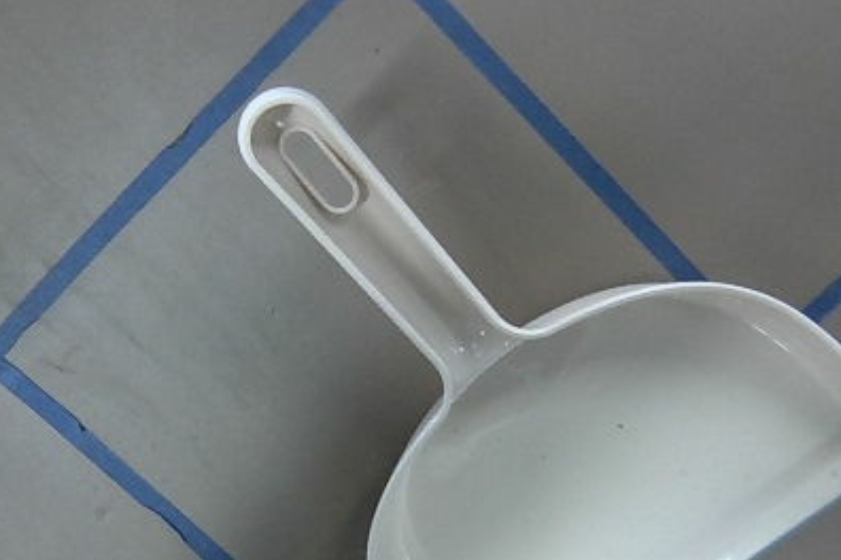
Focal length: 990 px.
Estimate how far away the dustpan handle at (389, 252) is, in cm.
39.5
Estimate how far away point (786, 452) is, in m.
0.440
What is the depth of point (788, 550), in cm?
45.4
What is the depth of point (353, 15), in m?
0.401
